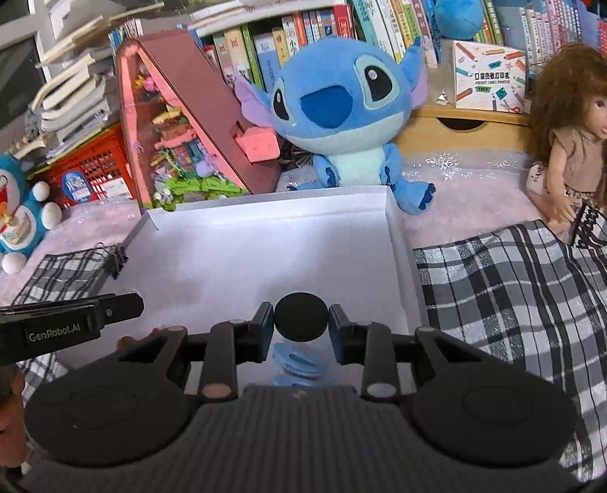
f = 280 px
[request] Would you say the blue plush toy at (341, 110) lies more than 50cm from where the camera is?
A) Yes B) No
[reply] B) No
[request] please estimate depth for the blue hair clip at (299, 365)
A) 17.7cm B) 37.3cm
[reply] A) 17.7cm
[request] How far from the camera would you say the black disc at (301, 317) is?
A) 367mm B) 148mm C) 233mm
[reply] B) 148mm
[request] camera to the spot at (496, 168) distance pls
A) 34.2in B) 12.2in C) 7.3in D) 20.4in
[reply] B) 12.2in
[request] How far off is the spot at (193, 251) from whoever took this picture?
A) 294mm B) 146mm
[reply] A) 294mm
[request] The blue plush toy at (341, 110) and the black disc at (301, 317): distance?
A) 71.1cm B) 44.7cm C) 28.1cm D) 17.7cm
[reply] D) 17.7cm
